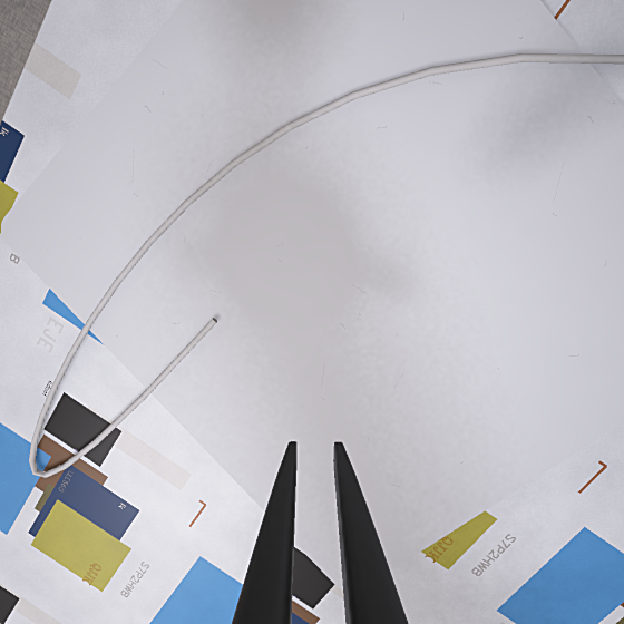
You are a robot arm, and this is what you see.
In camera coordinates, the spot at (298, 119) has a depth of 22.6 cm.
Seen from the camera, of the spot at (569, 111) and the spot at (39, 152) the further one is the spot at (39, 152).
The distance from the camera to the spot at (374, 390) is 25.7 cm.
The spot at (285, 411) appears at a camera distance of 26.7 cm.
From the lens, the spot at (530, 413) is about 24.9 cm away.
